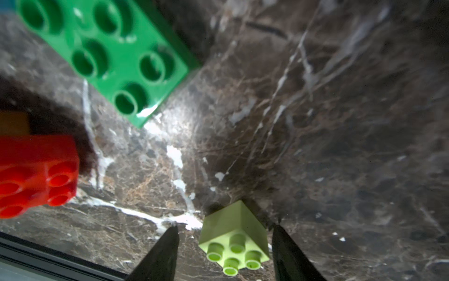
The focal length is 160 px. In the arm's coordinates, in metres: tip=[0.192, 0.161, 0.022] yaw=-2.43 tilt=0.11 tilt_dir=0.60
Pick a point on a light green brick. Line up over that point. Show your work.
Light green brick: pixel (233, 233)
Spot straight below the gripper: (223, 234)
Gap right in the picture ≈ 0.006 m
Gap up in the picture ≈ 0.007 m
Picture right, in the arm's axes = (cos(yaw), sin(yaw)) = (cos(-2.43), sin(-2.43)) = (-0.757, -0.653)
Picture up, in the arm's axes = (-sin(yaw), cos(yaw)) = (0.653, -0.757)
Move = gap right × picture right + gap up × picture up = 0.006 × (-0.757, -0.653) + 0.007 × (0.653, -0.757) = (0.000, -0.009) m
Goal = tip + move = (0.192, 0.161) + (0.000, -0.009) = (0.192, 0.152) m
Distance to move = √(0.000² + (-0.009)²) = 0.009 m
Already lined up (within 0.02 m)? 0.009 < 0.02, so yes
